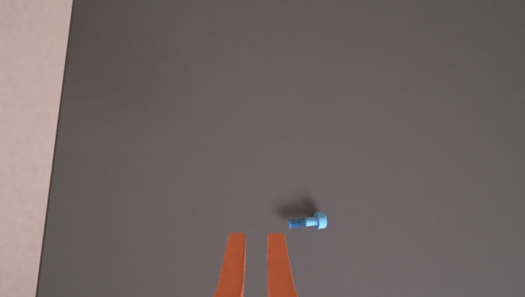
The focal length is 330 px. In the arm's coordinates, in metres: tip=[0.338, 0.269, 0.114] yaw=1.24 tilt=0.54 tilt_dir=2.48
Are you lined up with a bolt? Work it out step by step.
Bolt: pixel (309, 221)
Spot straight below the gripper: (236, 218)
Error right in the image ≈ 0.050 m
Error up in the image ≈ -0.002 m
Image right, in the arm's axes = (cos(yaw), sin(yaw)) = (cos(1.24), sin(1.24)) = (0.325, 0.946)
Image up, in the arm's axes = (-sin(yaw), cos(yaw)) = (-0.946, 0.325)
Move = error right · image right + error up · image up = 0.050 · (0.325, 0.946) + (-0.002) · (-0.946, 0.325) = (0.018, 0.047) m
Goal = tip + move = (0.338, 0.269) + (0.018, 0.047) = (0.356, 0.316) m
Distance to move = √(0.018² + 0.047²) = 0.050 m
Lined up (within 0.02 m)? 0.050 ≥ 0.02, so no
